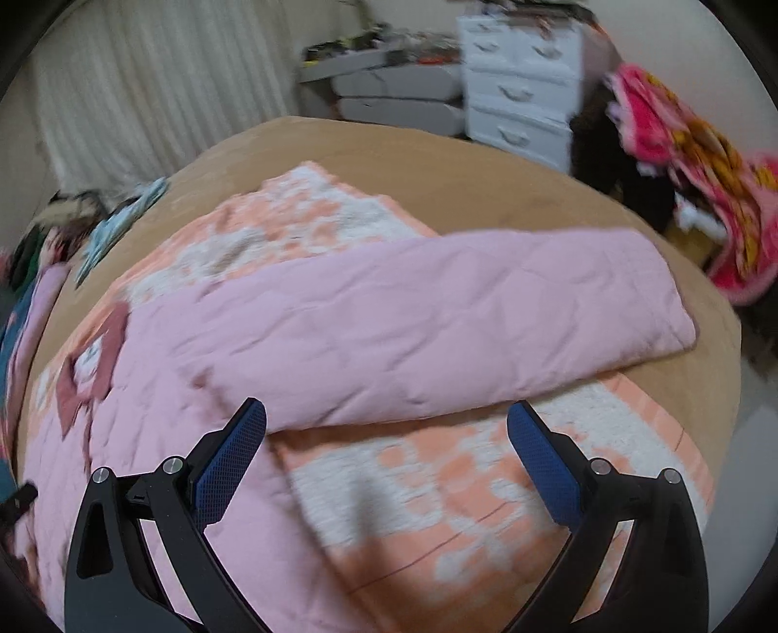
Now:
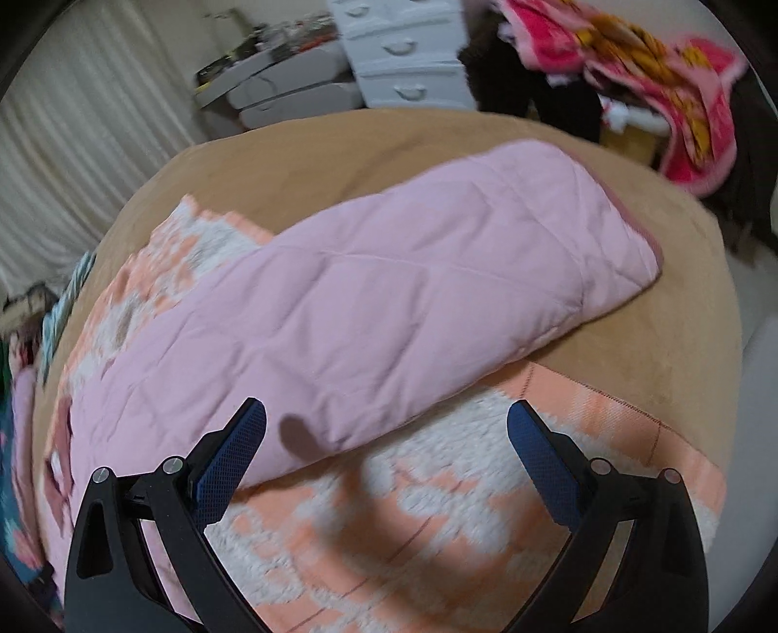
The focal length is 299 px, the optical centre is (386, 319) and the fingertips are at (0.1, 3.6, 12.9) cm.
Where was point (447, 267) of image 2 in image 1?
[590, 300]
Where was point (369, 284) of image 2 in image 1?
[543, 295]
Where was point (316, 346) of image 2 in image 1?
[509, 324]
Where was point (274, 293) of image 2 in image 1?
[468, 278]
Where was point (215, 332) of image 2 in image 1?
[412, 291]
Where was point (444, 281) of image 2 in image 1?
[589, 308]
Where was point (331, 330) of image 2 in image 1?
[522, 316]
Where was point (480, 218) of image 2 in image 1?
[607, 277]
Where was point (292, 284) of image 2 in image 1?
[481, 277]
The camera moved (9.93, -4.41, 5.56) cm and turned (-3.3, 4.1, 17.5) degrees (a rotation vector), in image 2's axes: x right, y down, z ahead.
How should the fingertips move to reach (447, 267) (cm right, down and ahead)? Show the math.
In image 1: (590, 300)
Lens distortion: too large to triangulate
Depth ≈ 14.2 cm
Right of the camera = (x - centre x) · depth / focal length = (447 - 386) · 14.2 / 299 = 2.9 cm
Down from the camera = (y - centre y) · depth / focal length = (267 - 319) · 14.2 / 299 = -2.5 cm
Offset = (right, down, depth) - fingertips = (2.9, -2.5, 14.2) - (0.1, 3.6, 12.9) = (2.8, -6.1, 1.3) cm
Is that point where the fingertips would close? no
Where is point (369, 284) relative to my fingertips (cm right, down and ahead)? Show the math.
In image 1: (543, 295)
Lens distortion: too large to triangulate
Depth ≈ 15.2 cm
Right of the camera = (x - centre x) · depth / focal length = (369 - 386) · 15.2 / 299 = -0.9 cm
Down from the camera = (y - centre y) · depth / focal length = (284 - 319) · 15.2 / 299 = -1.8 cm
Offset = (right, down, depth) - fingertips = (-0.9, -1.8, 15.2) - (0.1, 3.6, 12.9) = (-1.0, -5.4, 2.3) cm
Is that point where the fingertips would close? no
